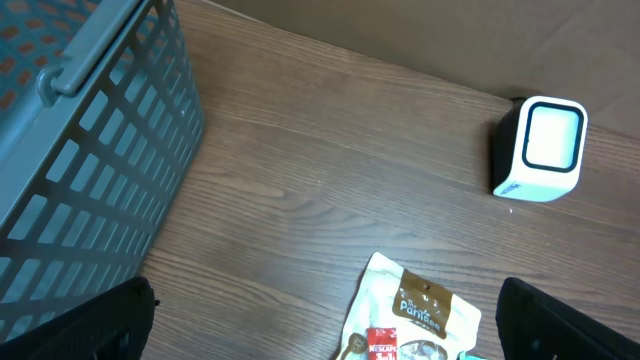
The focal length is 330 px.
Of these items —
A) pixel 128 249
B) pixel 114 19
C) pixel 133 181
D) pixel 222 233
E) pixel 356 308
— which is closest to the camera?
pixel 114 19

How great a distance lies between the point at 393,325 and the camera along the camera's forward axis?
1.221ft

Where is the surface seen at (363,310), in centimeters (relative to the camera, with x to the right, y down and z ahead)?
(5.1, 15.4, 38.6)

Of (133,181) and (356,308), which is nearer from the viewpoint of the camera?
(133,181)

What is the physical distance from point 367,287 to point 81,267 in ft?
0.949

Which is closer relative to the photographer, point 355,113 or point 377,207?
point 377,207

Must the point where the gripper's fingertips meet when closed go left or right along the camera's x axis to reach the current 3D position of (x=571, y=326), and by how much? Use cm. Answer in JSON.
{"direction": "right", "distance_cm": 5.2}

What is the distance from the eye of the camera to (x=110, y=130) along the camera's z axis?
22.9cm

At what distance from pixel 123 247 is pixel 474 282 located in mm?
409

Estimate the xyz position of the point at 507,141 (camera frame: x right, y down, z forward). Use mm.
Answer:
(251, -53, 434)

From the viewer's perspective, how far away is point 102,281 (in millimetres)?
284

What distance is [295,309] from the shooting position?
1.295ft

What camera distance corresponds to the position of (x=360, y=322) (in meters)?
0.381

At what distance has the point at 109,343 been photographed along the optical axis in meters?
0.076

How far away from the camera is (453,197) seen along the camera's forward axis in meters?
0.453

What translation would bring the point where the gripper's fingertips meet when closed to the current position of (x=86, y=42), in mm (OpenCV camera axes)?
(-122, -107, 74)

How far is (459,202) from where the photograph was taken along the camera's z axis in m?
0.452

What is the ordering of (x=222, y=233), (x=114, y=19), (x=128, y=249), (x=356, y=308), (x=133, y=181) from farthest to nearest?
1. (x=222, y=233)
2. (x=356, y=308)
3. (x=128, y=249)
4. (x=133, y=181)
5. (x=114, y=19)

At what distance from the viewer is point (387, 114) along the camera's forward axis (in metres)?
0.485

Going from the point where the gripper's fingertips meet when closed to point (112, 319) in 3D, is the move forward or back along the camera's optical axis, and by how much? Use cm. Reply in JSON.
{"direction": "back", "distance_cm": 2.0}

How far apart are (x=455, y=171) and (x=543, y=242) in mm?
152

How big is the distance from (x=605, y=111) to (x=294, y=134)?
0.462m

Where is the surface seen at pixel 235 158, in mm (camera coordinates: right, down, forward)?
(-117, -31, 446)

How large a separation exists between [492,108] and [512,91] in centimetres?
3.8

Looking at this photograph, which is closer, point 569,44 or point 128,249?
point 128,249

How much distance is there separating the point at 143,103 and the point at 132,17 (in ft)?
0.275

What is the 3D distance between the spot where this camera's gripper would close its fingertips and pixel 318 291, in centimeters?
32.4
